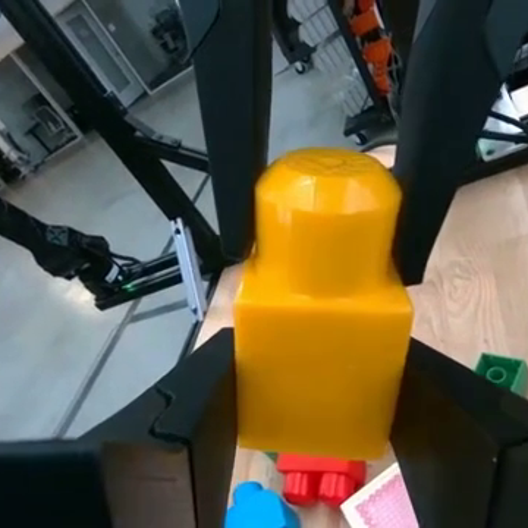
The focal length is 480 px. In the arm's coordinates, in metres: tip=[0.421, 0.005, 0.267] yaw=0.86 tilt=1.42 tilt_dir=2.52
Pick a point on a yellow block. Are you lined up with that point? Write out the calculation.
Yellow block: at (323, 308)
Spot straight below the gripper: (310, 347)
Gap right in the image ≈ 0.010 m
Gap up in the image ≈ -0.015 m (measured in the arm's xy plane; from this camera angle, the point appears above the landing spot)
Image right, in the arm's axes = (cos(yaw), sin(yaw)) = (cos(0.86), sin(0.86)) = (0.652, 0.758)
Image up, in the arm's axes = (-sin(yaw), cos(yaw)) = (-0.758, 0.652)
Move = gap right × image right + gap up × image up = 0.010 × (0.652, 0.758) + (-0.015) × (-0.758, 0.652) = (0.018, -0.002) m
Target = tip + move = (0.421, 0.005) + (0.018, -0.002) = (0.439, 0.003) m
Distance to move = √(0.018² + (-0.002)²) = 0.018 m
Lined up (within 0.02 m)? 0.018 < 0.02, so yes
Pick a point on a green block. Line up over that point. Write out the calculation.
Green block: at (505, 371)
Spot straight below the gripper: (310, 347)
Gap right in the image ≈ 0.061 m
Gap up in the image ≈ 0.174 m (measured in the arm's xy plane; from this camera angle, the point appears below the landing spot)
Image right, in the arm's axes = (cos(yaw), sin(yaw)) = (cos(0.86), sin(0.86)) = (0.652, 0.758)
Image up, in the arm's axes = (-sin(yaw), cos(yaw)) = (-0.758, 0.652)
Move = gap right × image right + gap up × image up = 0.061 × (0.652, 0.758) + 0.174 × (-0.758, 0.652) = (-0.092, 0.160) m
Target = tip + move = (0.421, 0.005) + (-0.092, 0.160) = (0.329, 0.165) m
Distance to move = √((-0.092)² + 0.160²) = 0.185 m
Already lined up (within 0.02 m)? 0.185 ≥ 0.02, so no
